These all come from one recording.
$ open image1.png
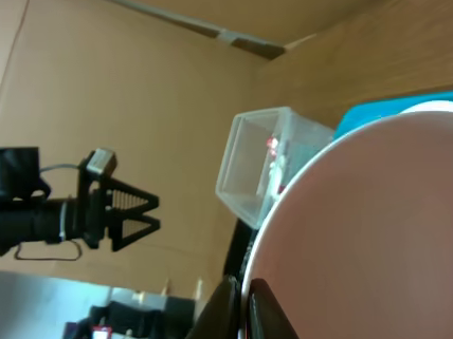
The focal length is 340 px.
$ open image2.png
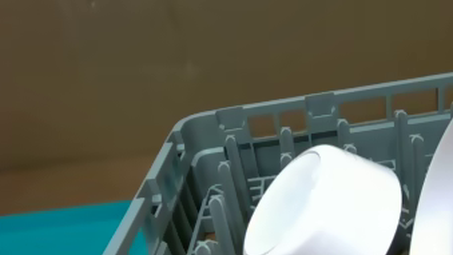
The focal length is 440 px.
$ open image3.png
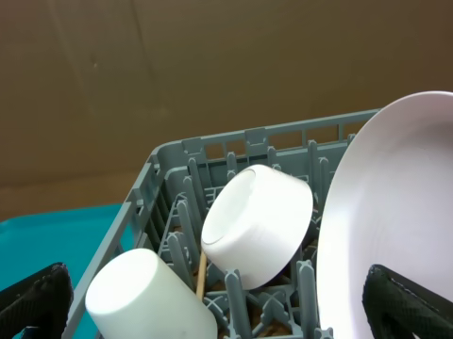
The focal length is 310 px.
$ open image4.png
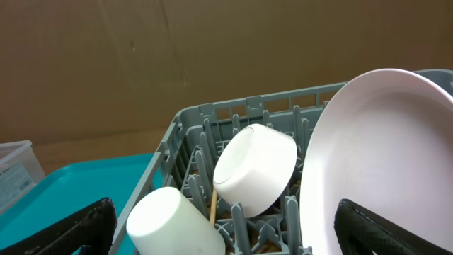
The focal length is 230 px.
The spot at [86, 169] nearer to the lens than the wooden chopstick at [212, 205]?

No

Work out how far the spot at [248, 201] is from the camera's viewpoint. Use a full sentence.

From where the picture was taken, the spot at [248, 201] is about 9.9 inches away.

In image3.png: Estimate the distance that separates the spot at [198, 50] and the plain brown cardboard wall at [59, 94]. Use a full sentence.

Measured in 3D, the distance from the spot at [198, 50] to the plain brown cardboard wall at [59, 94] is 11.4 inches.

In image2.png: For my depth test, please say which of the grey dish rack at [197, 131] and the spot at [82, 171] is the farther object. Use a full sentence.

Between the spot at [82, 171] and the grey dish rack at [197, 131], the one that lies farther from the camera is the spot at [82, 171].

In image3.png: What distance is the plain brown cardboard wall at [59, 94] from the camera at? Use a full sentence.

The plain brown cardboard wall at [59, 94] has a depth from the camera of 23.1 inches.

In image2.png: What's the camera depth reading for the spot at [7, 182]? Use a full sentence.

The distance between the camera and the spot at [7, 182] comes out to 27.2 inches.

